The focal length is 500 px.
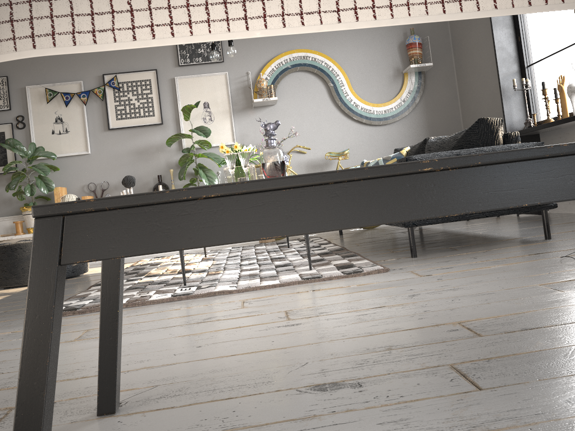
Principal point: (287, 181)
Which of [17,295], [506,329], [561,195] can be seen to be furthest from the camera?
[17,295]

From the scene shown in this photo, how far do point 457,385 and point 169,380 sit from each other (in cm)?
70

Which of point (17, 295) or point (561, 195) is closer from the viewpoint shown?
point (561, 195)

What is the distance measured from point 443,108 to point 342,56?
4.27ft

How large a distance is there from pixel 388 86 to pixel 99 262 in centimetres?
369

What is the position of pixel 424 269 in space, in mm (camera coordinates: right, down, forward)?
(669, 431, 2432)

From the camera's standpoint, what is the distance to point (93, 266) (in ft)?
15.9

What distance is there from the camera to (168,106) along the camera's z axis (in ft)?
17.8

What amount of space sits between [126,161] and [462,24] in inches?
155

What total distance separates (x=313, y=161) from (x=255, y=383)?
4.43 meters

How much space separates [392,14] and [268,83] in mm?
4996

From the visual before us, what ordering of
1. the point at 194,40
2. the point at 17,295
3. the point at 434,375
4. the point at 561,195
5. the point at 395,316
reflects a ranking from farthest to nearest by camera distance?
the point at 17,295 → the point at 395,316 → the point at 434,375 → the point at 561,195 → the point at 194,40

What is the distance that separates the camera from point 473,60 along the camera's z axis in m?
5.27

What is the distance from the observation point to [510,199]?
778mm

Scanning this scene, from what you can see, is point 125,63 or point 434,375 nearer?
point 434,375

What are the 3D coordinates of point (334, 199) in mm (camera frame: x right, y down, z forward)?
(71, 27, 757)

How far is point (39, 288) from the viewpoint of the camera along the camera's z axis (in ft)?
2.31

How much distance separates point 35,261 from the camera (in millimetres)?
710

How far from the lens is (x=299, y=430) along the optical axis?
2.98 ft

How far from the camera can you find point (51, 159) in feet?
16.5

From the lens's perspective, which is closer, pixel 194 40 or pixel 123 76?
pixel 194 40

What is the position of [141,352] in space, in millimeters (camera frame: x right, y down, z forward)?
(-459, 537, 1564)

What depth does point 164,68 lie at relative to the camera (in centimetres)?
544
